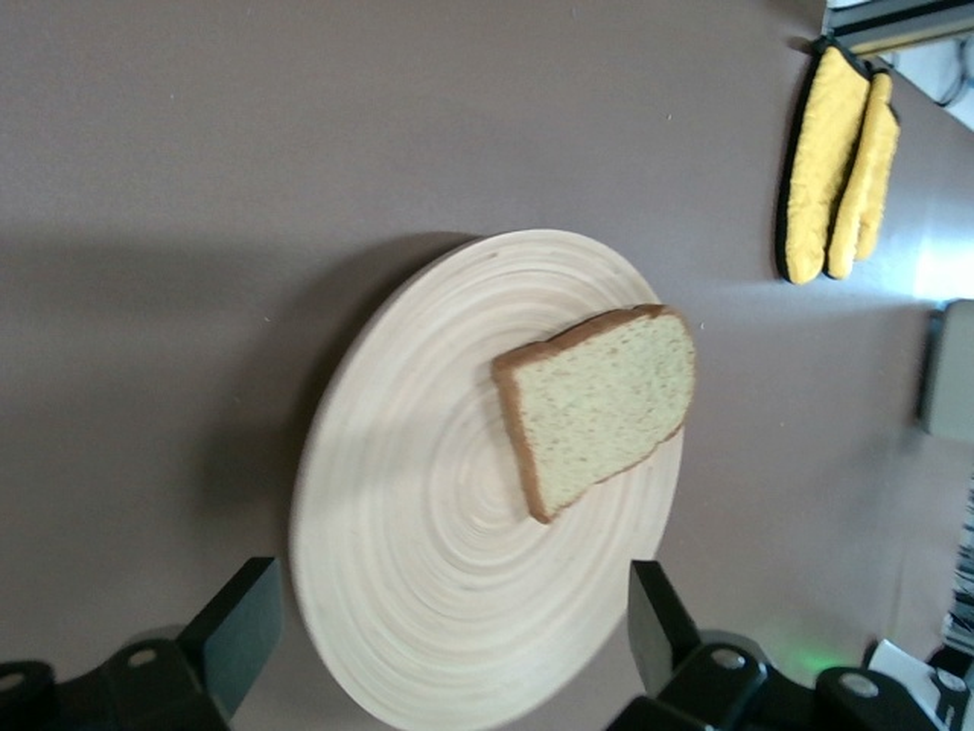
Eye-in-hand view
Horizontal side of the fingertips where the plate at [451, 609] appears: left
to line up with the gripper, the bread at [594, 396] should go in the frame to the left.
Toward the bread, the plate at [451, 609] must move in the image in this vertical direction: up.
